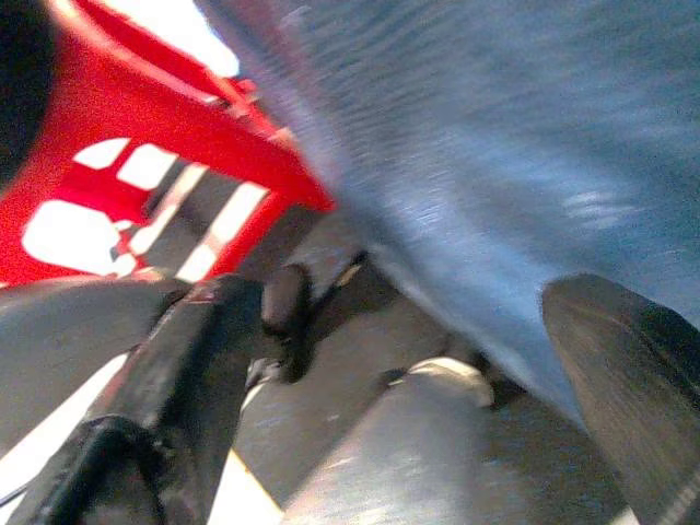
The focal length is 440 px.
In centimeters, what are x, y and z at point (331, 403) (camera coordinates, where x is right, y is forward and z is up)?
(-2.8, 68.6, -22.5)

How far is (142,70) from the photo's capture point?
1.262 ft

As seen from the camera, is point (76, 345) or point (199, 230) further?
point (199, 230)

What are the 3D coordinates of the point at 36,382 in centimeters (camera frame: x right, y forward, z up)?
(-19.2, 27.0, -7.6)

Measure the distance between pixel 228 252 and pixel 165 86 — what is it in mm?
284

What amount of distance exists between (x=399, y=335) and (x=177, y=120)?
0.42 m

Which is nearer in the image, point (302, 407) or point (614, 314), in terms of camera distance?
point (614, 314)

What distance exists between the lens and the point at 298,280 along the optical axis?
705mm

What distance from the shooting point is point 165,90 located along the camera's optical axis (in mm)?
401

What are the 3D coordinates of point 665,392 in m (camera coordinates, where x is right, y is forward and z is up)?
(0.045, 0.063, -0.019)

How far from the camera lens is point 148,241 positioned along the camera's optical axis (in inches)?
35.12

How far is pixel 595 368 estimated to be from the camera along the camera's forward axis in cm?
8.2

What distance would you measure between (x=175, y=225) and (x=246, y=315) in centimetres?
84.5

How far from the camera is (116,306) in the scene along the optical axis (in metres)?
0.33

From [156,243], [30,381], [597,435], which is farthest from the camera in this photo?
[156,243]

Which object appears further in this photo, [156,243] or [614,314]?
[156,243]

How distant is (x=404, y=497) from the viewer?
0.16 meters

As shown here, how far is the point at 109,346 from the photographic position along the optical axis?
327mm

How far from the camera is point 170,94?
404 mm

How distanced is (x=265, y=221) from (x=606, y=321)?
0.61 m

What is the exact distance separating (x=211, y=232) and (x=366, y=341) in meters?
0.36

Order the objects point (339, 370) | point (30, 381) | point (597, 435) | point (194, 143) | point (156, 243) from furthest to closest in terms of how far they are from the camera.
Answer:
point (156, 243) → point (339, 370) → point (194, 143) → point (30, 381) → point (597, 435)
